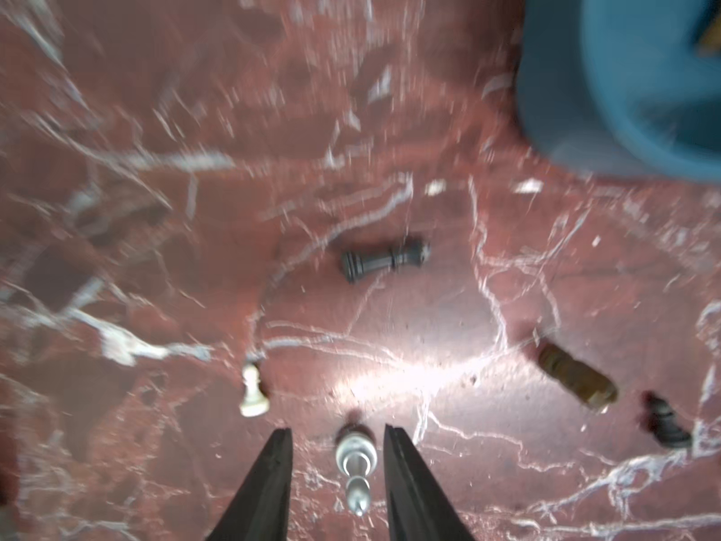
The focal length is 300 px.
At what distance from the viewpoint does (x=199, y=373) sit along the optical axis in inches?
6.93

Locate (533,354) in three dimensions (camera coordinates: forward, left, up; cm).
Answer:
(18.4, -9.9, -4.5)

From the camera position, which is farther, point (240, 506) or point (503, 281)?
point (503, 281)

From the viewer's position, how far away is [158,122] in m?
0.156

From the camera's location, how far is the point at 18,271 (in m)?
0.162

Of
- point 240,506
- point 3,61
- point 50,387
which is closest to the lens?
point 240,506

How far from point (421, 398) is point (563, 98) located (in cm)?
15.2

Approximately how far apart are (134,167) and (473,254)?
194mm

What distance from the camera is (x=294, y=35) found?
0.506 feet

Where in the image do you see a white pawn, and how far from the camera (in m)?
[253,395], 0.170 m

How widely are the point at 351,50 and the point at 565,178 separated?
0.130 m

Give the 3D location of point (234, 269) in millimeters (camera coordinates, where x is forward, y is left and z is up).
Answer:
(169, 73, 1)

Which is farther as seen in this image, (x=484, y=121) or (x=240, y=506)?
(x=484, y=121)

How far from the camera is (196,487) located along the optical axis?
0.186 meters

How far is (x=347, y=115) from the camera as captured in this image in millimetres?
161

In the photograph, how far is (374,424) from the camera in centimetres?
18.5

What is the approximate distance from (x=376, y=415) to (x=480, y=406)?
0.062 meters

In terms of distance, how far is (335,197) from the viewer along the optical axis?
0.546 feet
